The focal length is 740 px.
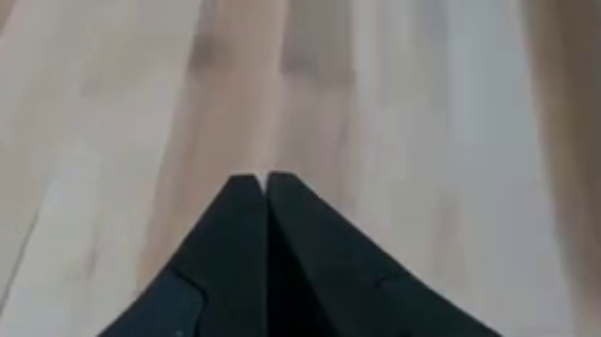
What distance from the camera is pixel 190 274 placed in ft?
0.24

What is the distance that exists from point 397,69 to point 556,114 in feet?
0.28

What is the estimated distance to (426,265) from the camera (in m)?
0.33

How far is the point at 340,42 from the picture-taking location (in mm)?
392

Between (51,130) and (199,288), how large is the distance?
264 millimetres

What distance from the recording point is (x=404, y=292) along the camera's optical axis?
0.07m

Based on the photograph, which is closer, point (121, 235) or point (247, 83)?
point (121, 235)

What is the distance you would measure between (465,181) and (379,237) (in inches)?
2.28

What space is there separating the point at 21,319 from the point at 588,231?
10.06 inches

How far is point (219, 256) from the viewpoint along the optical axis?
7.8 centimetres

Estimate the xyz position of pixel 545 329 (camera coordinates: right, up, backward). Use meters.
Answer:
(0.098, -0.065, -0.333)

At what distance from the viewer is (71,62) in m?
0.34

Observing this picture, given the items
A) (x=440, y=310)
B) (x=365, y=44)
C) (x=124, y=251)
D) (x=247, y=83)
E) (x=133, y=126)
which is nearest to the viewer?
(x=440, y=310)

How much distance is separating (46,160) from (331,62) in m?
0.15

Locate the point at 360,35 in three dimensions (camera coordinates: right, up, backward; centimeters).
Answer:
(3.1, 7.2, -39.9)

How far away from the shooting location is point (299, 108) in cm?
36.0

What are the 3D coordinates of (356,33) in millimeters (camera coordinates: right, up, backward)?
(29, 73, -400)

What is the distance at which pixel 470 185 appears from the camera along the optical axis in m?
0.36

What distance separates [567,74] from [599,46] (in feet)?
0.12

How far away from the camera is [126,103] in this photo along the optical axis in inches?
13.09

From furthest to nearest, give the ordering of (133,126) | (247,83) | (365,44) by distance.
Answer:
(365,44) > (247,83) > (133,126)

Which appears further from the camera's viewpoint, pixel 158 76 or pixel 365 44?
pixel 365 44

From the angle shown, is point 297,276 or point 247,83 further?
point 247,83
